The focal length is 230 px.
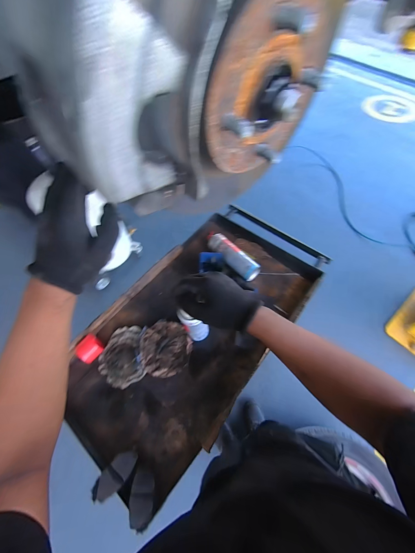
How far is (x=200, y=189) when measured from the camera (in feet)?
0.686

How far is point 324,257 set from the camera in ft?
2.618

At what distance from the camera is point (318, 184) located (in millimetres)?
2077

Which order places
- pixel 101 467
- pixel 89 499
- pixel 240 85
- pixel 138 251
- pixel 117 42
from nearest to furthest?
pixel 117 42, pixel 240 85, pixel 89 499, pixel 101 467, pixel 138 251

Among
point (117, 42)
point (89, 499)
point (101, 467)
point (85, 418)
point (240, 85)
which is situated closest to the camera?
point (117, 42)

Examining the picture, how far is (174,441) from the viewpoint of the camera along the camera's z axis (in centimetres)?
58.2

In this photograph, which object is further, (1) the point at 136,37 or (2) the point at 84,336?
(2) the point at 84,336

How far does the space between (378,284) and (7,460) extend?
200.7 cm

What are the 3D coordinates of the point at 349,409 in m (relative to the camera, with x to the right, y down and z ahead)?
(0.194, 0.182, 0.313)

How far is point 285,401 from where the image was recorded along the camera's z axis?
3.868 feet

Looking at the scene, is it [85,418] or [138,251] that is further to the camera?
[138,251]

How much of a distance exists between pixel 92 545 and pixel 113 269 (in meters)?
1.378

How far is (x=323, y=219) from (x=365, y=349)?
3.738ft

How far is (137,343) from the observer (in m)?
0.687

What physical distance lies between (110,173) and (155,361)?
0.614m

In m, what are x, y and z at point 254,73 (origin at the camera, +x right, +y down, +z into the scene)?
(0.036, -0.158, 0.178)

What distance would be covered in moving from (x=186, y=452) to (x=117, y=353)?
0.321m

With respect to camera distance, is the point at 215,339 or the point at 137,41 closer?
the point at 137,41

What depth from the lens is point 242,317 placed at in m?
0.351

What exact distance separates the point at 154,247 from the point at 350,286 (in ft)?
5.085

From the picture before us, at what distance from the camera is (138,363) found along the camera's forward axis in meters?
0.658

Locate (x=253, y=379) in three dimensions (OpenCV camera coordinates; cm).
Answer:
(26.2, 58.6, 130.1)

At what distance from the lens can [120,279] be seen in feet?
5.417
